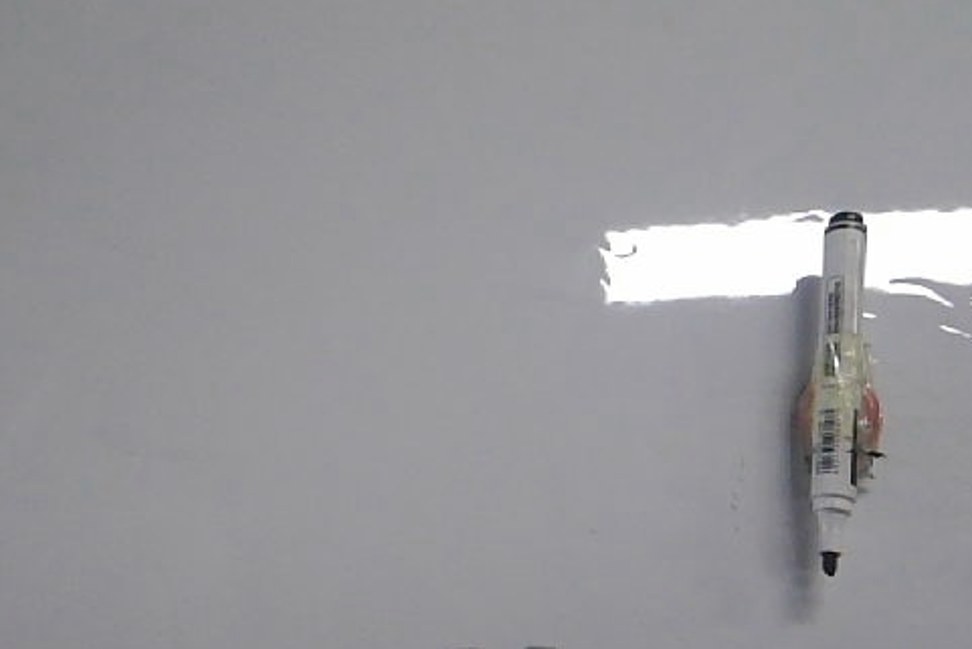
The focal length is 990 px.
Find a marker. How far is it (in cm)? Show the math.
Position in the image: (845, 403)
Opposite edges: (811, 394), (873, 393)
Apparent span = √((873 − 811)² + (394 − 393)²) = 62 px
Physical span ≈ 2.3 cm
Depth = focal length × physical span ÷ apparent span = 990 × 2.3 ÷ 62 = 36.7 cm
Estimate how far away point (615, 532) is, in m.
0.352
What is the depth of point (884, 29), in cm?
42.9
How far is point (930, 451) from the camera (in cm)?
36.3
